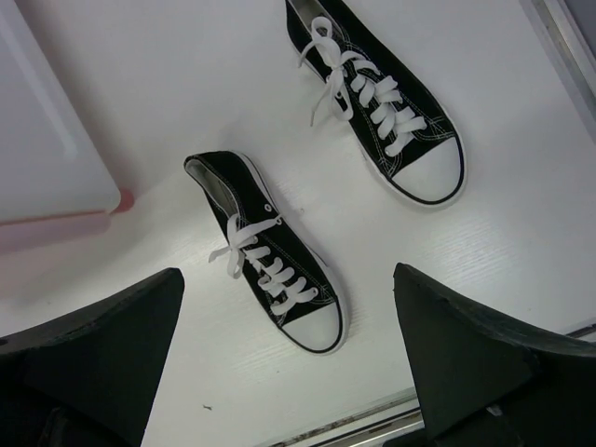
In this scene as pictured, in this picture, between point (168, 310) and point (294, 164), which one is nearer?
point (168, 310)

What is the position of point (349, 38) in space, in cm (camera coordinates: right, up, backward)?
(4.5, 16.8, -32.7)

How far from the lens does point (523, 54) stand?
356 millimetres

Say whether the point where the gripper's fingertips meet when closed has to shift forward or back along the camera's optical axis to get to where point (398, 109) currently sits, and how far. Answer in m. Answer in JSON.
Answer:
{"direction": "forward", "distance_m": 0.176}

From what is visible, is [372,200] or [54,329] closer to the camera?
[54,329]

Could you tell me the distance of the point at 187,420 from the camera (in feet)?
1.59

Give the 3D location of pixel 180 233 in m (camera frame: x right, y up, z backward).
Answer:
(-0.148, -0.009, -0.454)

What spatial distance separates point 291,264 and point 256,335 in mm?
127

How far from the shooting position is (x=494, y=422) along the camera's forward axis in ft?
0.24

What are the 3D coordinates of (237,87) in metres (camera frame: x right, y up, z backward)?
(-0.070, 0.158, -0.418)

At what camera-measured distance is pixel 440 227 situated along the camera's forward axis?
39.0 centimetres

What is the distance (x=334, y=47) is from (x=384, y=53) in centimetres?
6.2

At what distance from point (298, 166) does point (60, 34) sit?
0.35 meters

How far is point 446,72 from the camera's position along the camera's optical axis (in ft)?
1.21

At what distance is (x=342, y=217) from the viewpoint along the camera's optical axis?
16.15 inches

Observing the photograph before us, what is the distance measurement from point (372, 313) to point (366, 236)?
0.291 feet

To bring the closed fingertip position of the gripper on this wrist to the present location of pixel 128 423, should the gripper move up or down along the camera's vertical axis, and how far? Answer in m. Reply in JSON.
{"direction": "down", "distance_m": 0.036}

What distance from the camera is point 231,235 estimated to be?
0.35m

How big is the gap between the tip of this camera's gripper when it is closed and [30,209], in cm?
23.3

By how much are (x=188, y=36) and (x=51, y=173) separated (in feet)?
0.74

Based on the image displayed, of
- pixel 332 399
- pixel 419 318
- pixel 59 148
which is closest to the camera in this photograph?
pixel 419 318

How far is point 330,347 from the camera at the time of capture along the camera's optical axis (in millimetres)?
392

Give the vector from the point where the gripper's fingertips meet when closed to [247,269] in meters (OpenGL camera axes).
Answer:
(-0.051, -0.028, -0.248)

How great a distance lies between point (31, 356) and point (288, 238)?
1.067 feet

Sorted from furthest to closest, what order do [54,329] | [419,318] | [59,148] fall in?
1. [59,148]
2. [419,318]
3. [54,329]

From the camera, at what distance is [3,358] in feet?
0.20

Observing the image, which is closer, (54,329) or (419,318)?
(54,329)
